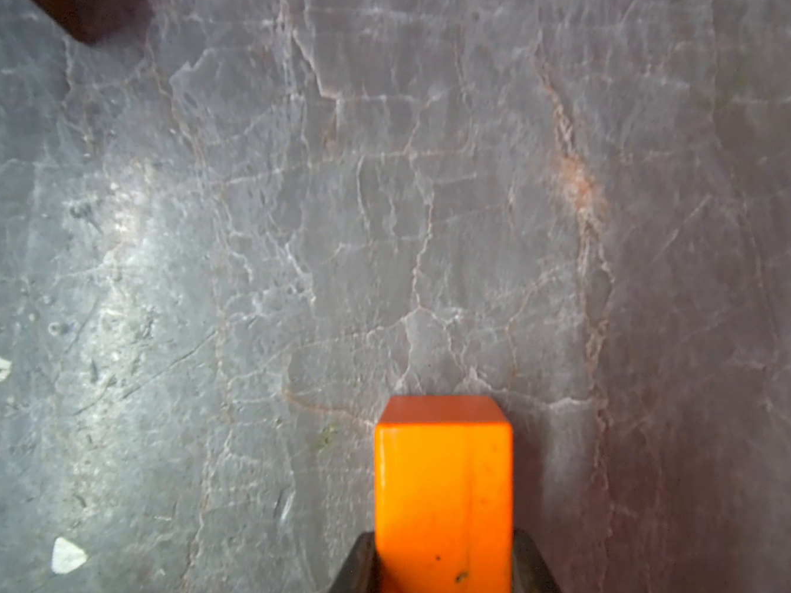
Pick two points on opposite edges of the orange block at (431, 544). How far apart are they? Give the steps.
Actual size ≈ 2.9 cm
Edges: (376, 545), (511, 544)
Size in pixels = √((511 − 376)² + (545 − 544)²) = 135 px
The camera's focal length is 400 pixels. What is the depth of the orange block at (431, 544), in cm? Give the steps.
Distance = focal length × actual size ÷ size in pixels = 400 × 2.9 ÷ 135 = 8.6 cm
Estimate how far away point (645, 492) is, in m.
0.127
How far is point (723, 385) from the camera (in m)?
0.130
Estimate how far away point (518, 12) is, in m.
0.115
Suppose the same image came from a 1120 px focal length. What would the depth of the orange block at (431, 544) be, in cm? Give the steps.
Distance = focal length × actual size ÷ size in pixels = 1120 × 2.9 ÷ 135 = 24.1 cm
